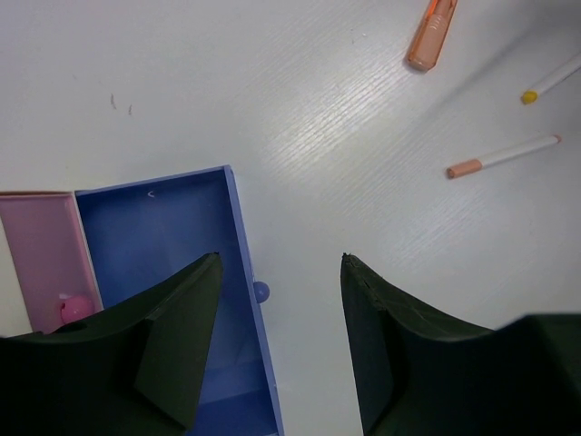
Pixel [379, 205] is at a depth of 0.356 meters.
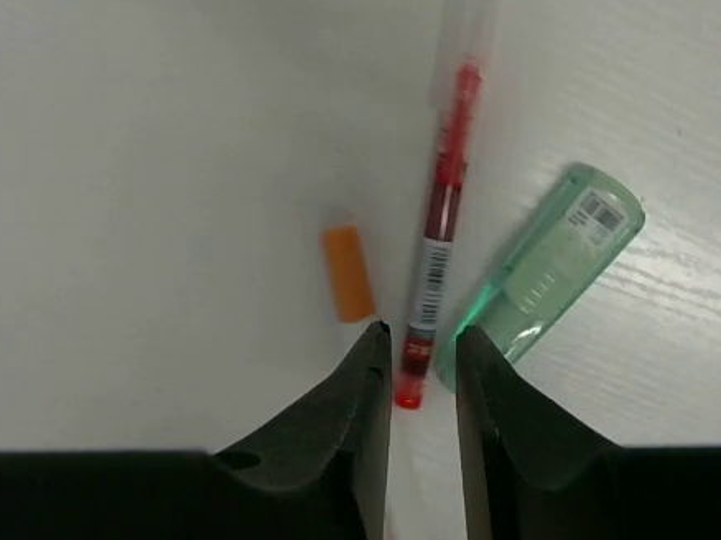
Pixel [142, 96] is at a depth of 0.218 meters.
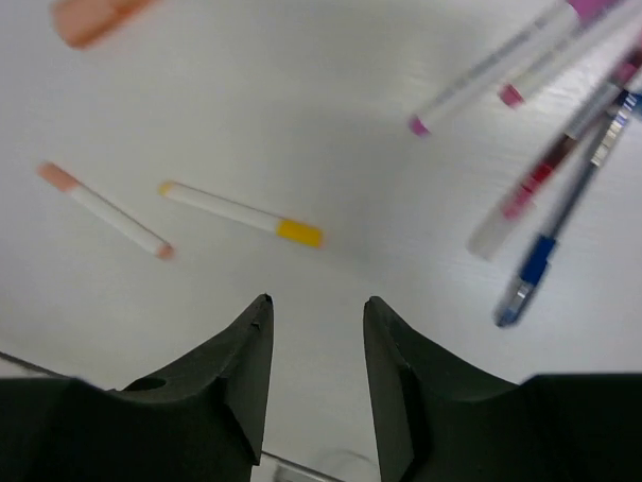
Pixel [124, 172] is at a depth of 0.312 meters.
